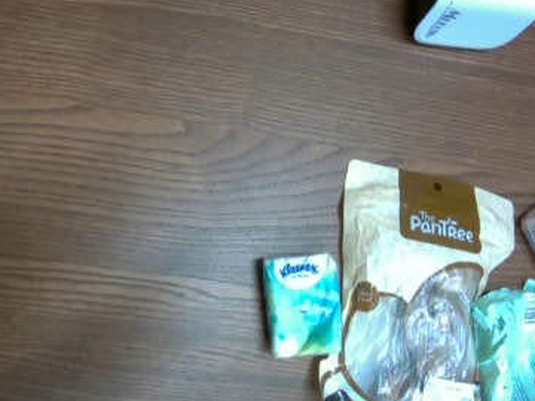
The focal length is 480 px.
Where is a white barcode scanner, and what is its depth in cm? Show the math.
Position in the image: (476, 21)
Edge pixels: (419, 21), (532, 21)
Apparent size = 532 - 419 = 113 px
Actual size ≈ 8.8 cm
Depth = focal length * actual size / apparent size = 480 * 8.8 / 113 = 37.4 cm
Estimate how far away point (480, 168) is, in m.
0.419
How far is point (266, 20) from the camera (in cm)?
39.4
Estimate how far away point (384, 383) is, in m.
0.372
